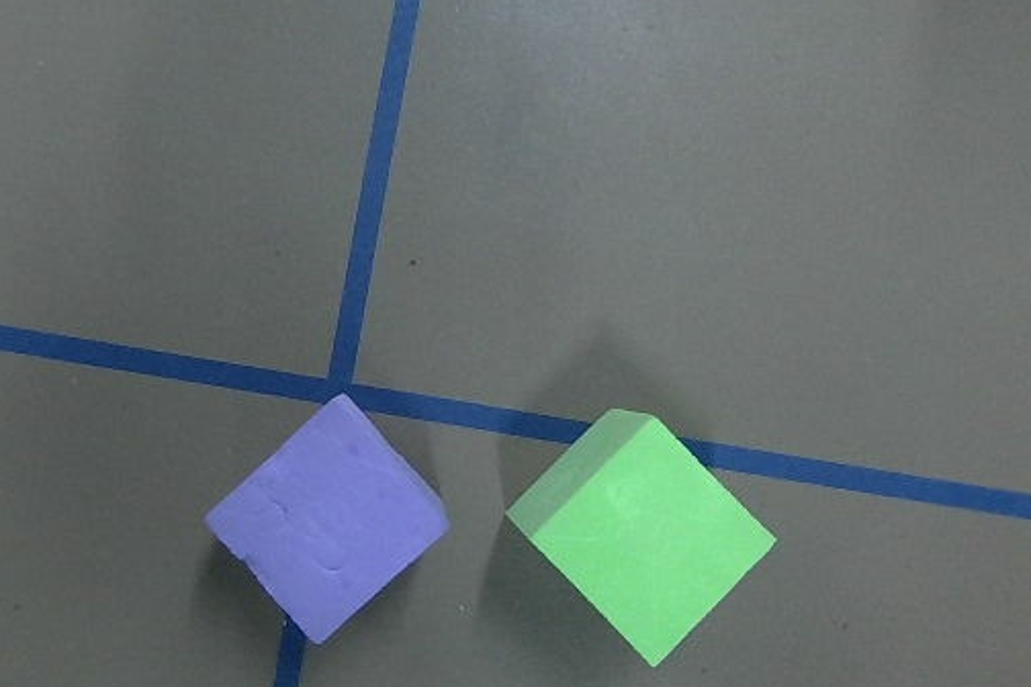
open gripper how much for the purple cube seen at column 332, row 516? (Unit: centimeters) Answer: 6.2
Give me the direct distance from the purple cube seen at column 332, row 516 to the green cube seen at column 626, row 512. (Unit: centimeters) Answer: 9.9
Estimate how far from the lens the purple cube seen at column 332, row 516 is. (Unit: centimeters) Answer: 31.8
